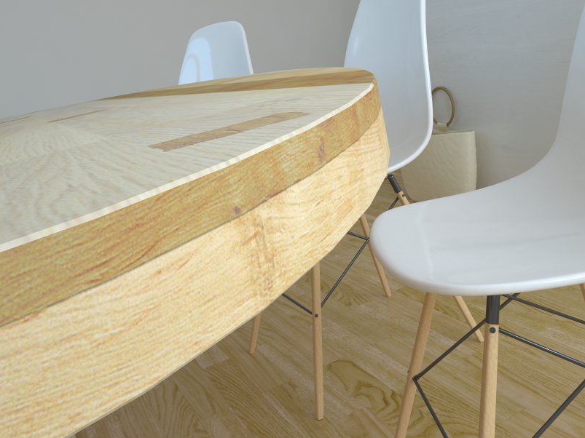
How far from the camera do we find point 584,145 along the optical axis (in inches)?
39.7

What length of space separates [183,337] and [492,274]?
57 centimetres

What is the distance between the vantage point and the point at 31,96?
4.24m

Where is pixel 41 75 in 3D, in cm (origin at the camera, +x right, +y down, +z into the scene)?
(-166, -95, 424)

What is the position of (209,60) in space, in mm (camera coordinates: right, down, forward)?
(-303, -576, 2312)

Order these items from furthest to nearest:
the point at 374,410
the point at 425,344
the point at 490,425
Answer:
the point at 374,410, the point at 425,344, the point at 490,425

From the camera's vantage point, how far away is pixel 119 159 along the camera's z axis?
348 mm

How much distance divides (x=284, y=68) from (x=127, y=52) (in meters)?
1.19

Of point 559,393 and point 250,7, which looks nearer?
point 559,393

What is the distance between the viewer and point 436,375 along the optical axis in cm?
146

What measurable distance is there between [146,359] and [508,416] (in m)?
1.18

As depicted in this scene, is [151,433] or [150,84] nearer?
[151,433]

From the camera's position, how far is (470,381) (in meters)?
1.41

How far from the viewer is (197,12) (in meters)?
4.59

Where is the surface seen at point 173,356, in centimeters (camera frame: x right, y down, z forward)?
(-4, 5, 24)

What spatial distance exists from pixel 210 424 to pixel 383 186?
1941 mm

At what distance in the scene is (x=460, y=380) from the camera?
4.64 ft

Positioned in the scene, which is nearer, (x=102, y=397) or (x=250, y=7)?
(x=102, y=397)

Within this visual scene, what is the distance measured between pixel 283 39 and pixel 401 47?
11.6 feet

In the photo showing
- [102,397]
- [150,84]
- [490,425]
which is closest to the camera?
[102,397]

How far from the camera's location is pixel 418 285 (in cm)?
75

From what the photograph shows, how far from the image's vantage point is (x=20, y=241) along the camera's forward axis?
0.20 metres

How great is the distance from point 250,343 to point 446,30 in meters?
1.46
